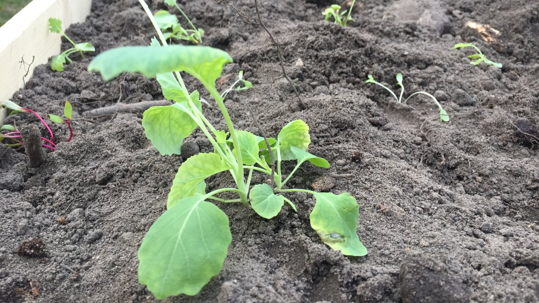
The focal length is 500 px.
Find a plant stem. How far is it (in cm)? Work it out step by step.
Position in the image: (189, 21)
Endpoints: (176, 3), (201, 41)
Size in pixels = √((201 − 176)² + (41 − 3)²) = 45 px
Physical size ≈ 4.9 cm
Distance from the camera = focal length × physical size / size in pixels = 500 × 4.9 / 45 = 54.4 cm
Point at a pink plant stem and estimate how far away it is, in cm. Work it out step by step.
Position in the image: (41, 121)
Endpoints: (28, 108), (54, 141)
Size in pixels = √((54 − 28)² + (141 − 108)²) = 42 px
Physical size ≈ 3.3 cm
Distance from the camera = focal length × physical size / size in pixels = 500 × 3.3 / 42 = 39.3 cm
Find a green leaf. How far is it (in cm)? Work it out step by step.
Position in the image: (162, 61)
Endpoints: (90, 62), (231, 61)
Size in pixels = √((231 − 90)² + (62 − 61)²) = 141 px
Physical size ≈ 6.4 cm
Distance from the camera = focal length × physical size / size in pixels = 500 × 6.4 / 141 = 22.7 cm
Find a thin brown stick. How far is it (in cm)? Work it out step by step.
Position in the image: (266, 141)
Endpoints: (250, 105), (274, 186)
Size in pixels = √((274 − 250)² + (186 − 105)²) = 84 px
Physical size ≈ 5.0 cm
Distance from the camera = focal length × physical size / size in pixels = 500 × 5.0 / 84 = 29.8 cm
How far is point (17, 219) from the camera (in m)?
0.334
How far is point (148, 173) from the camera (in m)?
0.368
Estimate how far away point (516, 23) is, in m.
0.544
